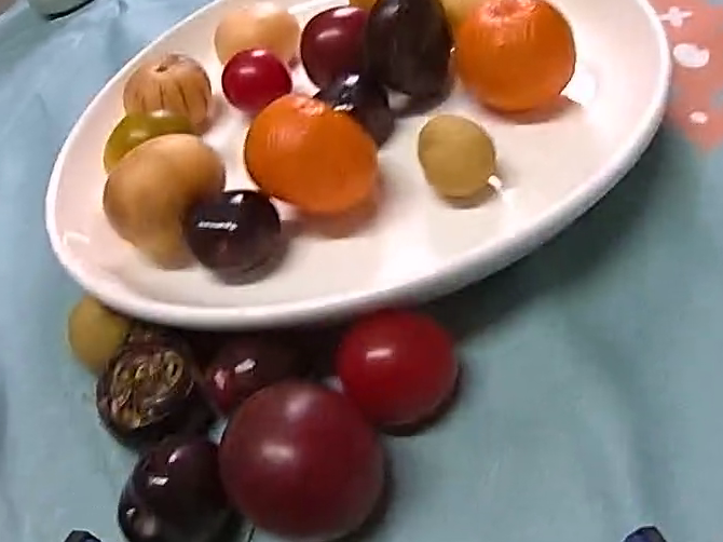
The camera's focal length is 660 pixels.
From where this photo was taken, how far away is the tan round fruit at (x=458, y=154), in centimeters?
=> around 20.4 cm
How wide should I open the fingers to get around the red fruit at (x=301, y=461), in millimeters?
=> around 37 mm
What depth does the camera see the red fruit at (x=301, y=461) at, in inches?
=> around 5.9 in
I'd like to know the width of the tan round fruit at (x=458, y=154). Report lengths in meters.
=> around 0.025 m
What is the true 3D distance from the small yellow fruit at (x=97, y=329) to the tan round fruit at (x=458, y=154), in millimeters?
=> around 133 mm
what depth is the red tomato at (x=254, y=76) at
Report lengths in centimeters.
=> around 26.7 cm
